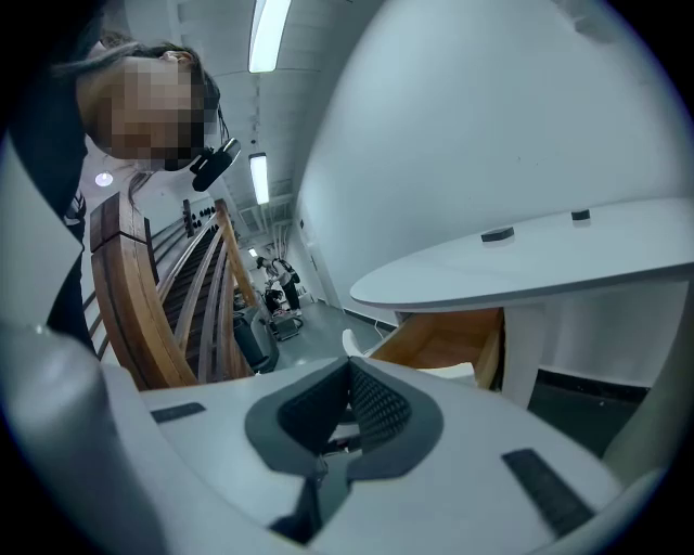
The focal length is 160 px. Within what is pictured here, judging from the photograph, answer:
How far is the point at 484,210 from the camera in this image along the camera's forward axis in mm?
555

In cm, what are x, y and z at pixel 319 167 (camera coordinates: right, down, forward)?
(-36.5, -125.8, 167.9)

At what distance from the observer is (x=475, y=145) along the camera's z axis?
1.508 ft

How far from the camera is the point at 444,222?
0.755 m

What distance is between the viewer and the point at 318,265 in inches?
124.02

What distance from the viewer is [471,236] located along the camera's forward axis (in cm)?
53.5

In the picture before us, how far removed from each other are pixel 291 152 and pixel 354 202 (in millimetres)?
1645

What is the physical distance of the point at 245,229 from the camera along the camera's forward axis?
3626mm

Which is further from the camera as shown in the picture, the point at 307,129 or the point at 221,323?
the point at 307,129

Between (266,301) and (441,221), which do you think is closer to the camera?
(441,221)

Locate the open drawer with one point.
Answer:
(445,338)

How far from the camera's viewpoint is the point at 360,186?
1.225m

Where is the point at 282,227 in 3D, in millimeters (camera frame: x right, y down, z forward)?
(-1832, -1320, 4119)

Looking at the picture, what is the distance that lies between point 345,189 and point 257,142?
1446 mm

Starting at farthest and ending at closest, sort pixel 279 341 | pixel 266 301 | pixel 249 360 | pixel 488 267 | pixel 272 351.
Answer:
1. pixel 266 301
2. pixel 279 341
3. pixel 272 351
4. pixel 249 360
5. pixel 488 267

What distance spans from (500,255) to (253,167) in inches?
94.26

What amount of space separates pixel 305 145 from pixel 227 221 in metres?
1.555

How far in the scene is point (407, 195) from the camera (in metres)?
0.889
